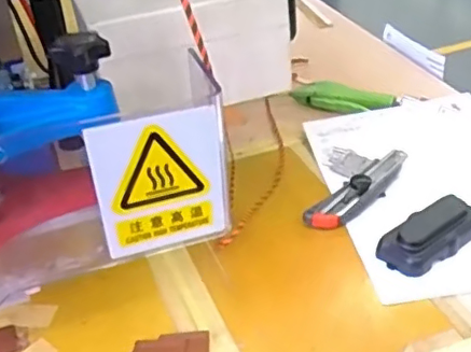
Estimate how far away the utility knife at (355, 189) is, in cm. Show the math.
Opposite edges: (310, 227), (407, 154)
Physical span parallel to the image plane ≈ 12.1 cm
Span in pixels = √((407 - 310)² + (227 - 154)²) = 121 px
Focal length ≈ 630 px
Distance = focal length × physical span / span in pixels = 630 × 12.1 / 121 = 63.0 cm
